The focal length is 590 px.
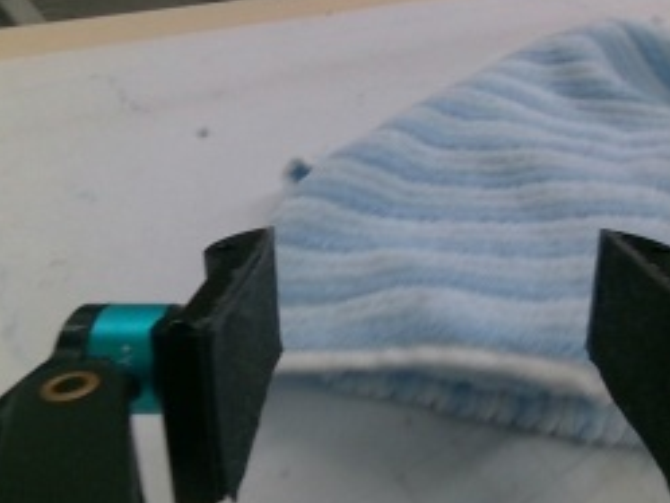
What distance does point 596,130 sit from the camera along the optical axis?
0.225 meters

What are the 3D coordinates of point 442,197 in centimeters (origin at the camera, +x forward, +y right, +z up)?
(20.2, 3.8, 1.9)

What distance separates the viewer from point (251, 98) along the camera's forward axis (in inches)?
11.36

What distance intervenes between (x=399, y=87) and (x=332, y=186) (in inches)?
5.25

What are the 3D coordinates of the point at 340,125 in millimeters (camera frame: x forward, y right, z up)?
(279, 3, 60)

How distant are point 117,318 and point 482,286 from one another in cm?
12.1

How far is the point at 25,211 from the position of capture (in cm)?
22.1

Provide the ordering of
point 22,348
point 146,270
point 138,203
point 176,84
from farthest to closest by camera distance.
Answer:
point 176,84 → point 138,203 → point 146,270 → point 22,348

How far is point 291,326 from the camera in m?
0.175

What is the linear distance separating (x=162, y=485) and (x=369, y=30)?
0.288 meters

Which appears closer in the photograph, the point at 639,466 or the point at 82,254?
the point at 639,466

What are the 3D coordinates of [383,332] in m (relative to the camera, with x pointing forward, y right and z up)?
(0.167, 0.014, -0.023)

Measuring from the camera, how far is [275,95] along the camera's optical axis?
293 mm

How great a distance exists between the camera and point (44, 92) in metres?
0.275

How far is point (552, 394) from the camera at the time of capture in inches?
6.47

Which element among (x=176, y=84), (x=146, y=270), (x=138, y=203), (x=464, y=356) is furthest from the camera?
(x=176, y=84)

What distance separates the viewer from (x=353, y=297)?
0.580 feet

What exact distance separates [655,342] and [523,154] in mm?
140

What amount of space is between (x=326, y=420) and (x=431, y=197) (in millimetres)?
83

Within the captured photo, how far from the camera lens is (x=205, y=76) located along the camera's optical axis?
29.9cm

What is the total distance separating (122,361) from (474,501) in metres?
0.116

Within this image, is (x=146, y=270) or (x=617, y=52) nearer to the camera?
(x=146, y=270)

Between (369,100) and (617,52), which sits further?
(369,100)
